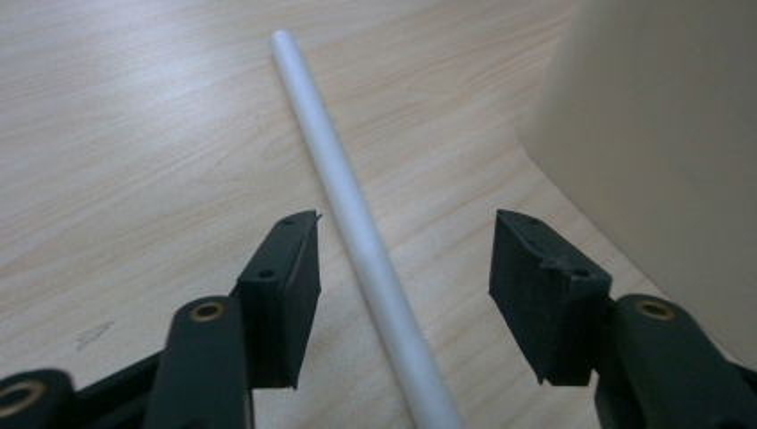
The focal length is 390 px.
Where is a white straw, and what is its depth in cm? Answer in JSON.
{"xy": [427, 395], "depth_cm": 11.8}
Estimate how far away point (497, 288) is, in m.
0.10
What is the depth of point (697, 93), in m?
0.10
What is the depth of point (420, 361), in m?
0.12
